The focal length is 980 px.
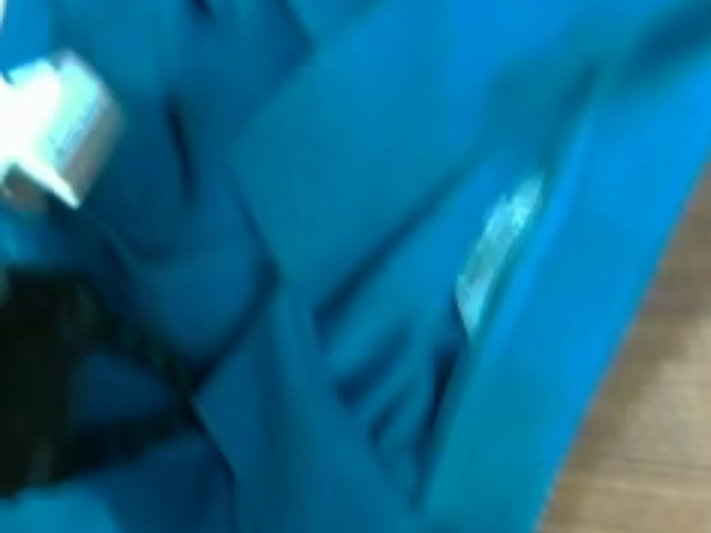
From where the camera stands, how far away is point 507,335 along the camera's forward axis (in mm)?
282

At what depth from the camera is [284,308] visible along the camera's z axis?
0.945ft

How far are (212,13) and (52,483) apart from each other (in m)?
0.150

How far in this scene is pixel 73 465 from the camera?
0.275 meters

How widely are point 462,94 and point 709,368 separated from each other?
10.3 centimetres

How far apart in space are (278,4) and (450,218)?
7.8cm

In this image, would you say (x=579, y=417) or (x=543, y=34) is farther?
(x=579, y=417)

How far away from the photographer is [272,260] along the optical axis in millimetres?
287

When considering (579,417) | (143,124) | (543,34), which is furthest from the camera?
(143,124)

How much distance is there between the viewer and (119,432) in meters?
0.292

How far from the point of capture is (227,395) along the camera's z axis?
30.1 centimetres

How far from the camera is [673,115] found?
0.268 meters

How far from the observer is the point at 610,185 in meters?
0.273

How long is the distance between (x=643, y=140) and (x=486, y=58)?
0.046 metres

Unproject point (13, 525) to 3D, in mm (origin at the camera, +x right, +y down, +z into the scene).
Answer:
(-123, 95, 336)

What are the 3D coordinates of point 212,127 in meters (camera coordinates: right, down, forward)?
(-0.044, -0.042, 0.300)

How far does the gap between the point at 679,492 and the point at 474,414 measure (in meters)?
0.061

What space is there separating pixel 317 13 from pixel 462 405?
4.55 inches

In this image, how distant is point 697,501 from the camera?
29.3 centimetres

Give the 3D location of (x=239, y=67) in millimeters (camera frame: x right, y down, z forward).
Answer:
(-35, -59, 294)

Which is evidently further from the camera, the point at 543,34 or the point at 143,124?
the point at 143,124

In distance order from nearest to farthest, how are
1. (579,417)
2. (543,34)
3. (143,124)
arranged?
1. (543,34)
2. (579,417)
3. (143,124)
